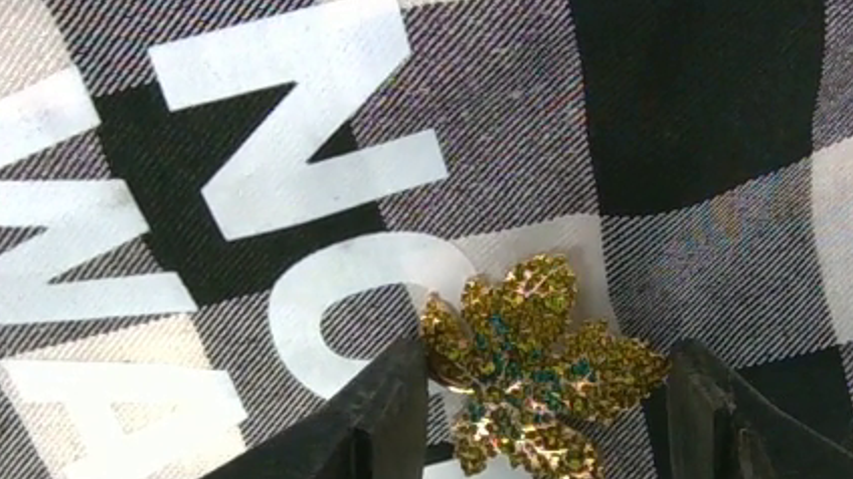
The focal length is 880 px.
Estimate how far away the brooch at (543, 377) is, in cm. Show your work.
Actual span ≈ 3.5 cm
Edge pixels: (451, 410), (644, 342)
Apparent span = √((644 − 451)² + (410 − 342)²) = 205 px
Depth = focal length × actual span / apparent span = 880 × 3.5 / 205 = 15.0 cm
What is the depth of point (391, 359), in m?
0.131
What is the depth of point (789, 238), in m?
0.144
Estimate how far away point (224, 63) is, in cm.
12.5
